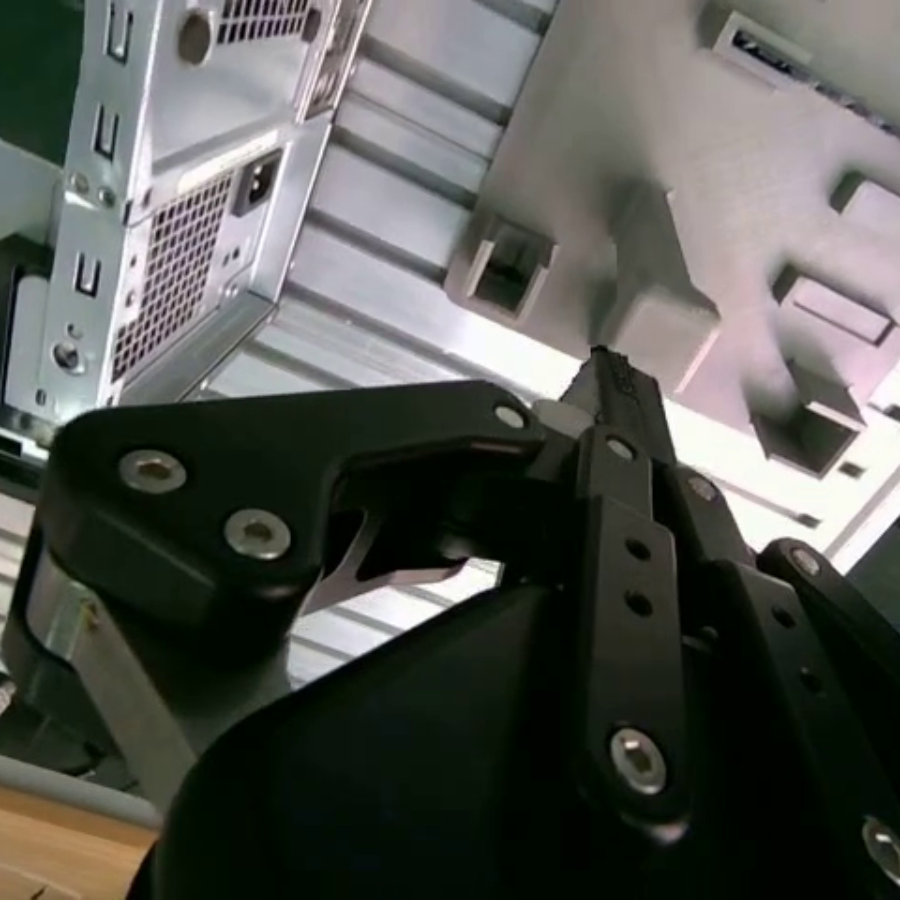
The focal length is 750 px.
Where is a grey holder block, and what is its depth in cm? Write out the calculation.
Pixel: (820, 432)
Endpoints: (782, 460), (837, 383)
Size in pixels = √((837 − 782)² + (460 − 383)²) = 95 px
True size ≈ 4.5 cm
Distance from the camera = focal length × true size / size in pixels = 750 × 4.5 / 95 = 35.5 cm
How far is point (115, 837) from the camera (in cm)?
82.1
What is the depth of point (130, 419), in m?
0.081
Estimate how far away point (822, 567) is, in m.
0.124
